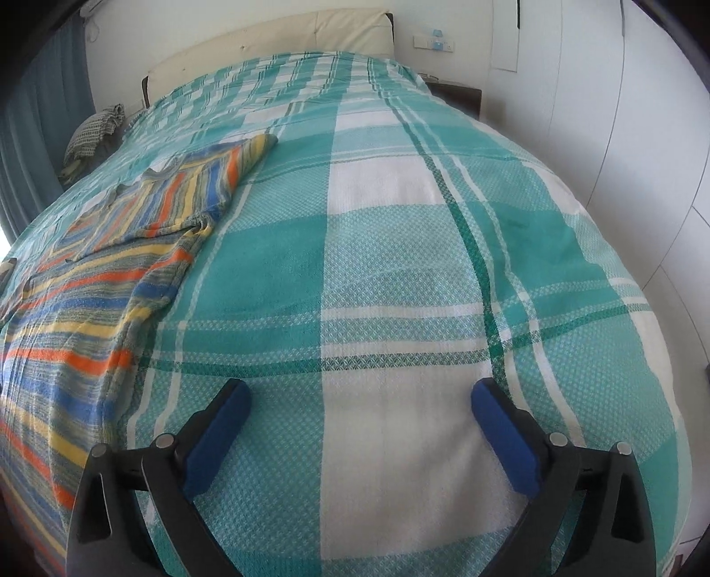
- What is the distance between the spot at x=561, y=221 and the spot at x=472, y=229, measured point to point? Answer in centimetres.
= 8.3
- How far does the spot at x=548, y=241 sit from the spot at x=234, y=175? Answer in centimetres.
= 25.3
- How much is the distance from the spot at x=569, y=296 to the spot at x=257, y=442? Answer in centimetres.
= 15.2
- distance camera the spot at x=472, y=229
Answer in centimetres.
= 14.0
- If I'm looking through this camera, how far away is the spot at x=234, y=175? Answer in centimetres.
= 21.0
